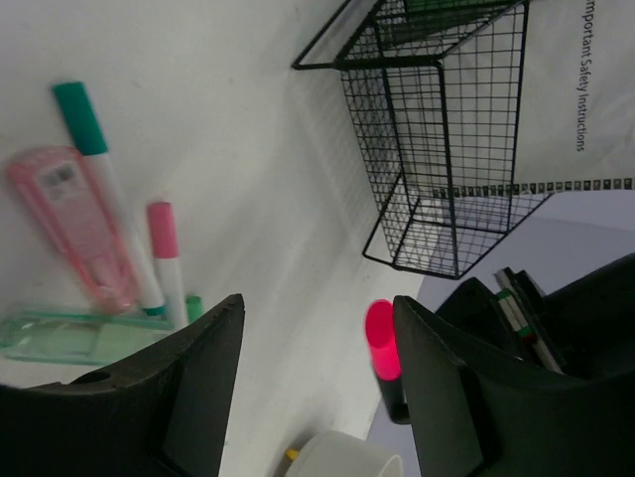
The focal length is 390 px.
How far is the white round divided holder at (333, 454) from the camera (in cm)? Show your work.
Physical span ≈ 9.2 cm
Edge pixels: (300, 454), (394, 454)
Span in the image = 394 - 300 = 94 px
Distance = focal length × physical span / span in the image = 390 × 9.2 / 94 = 38.2 cm
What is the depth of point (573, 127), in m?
0.350
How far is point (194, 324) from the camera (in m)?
0.110
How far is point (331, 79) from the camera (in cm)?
35.4
